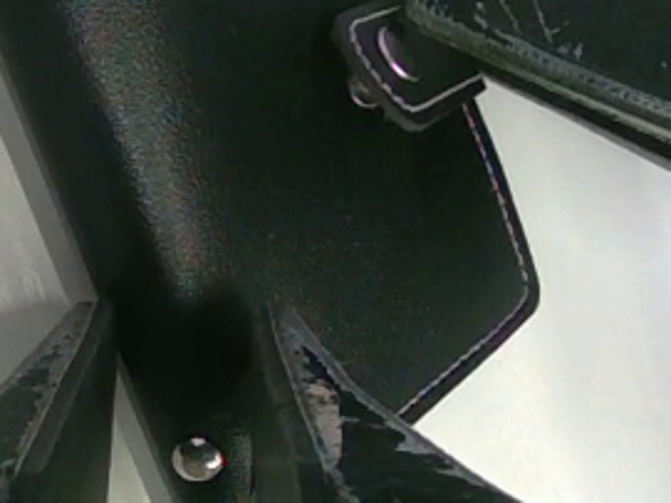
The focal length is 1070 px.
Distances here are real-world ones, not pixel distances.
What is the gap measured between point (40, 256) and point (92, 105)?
0.075 feet

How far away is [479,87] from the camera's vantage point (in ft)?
0.597

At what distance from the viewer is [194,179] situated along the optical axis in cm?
15.1

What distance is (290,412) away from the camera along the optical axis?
4.06 inches

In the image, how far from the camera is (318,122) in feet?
0.549

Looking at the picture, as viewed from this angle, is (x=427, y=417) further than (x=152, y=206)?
Yes

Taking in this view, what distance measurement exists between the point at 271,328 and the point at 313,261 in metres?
0.034

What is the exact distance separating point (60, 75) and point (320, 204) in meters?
0.047

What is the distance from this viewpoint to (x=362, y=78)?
16.9 centimetres

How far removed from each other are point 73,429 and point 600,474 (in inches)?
6.10

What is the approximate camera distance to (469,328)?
189 millimetres

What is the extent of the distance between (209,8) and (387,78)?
3.2cm

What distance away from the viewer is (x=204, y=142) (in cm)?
15.2

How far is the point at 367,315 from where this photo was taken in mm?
173

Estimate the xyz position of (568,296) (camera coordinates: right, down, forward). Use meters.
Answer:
(0.047, 0.009, 0.233)

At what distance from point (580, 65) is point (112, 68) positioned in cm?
6.9

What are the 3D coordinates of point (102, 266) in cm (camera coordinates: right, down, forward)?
(-3.3, 0.2, 14.7)

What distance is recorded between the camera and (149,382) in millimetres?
151

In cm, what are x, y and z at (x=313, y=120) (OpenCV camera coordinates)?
(-0.4, -2.0, 16.6)
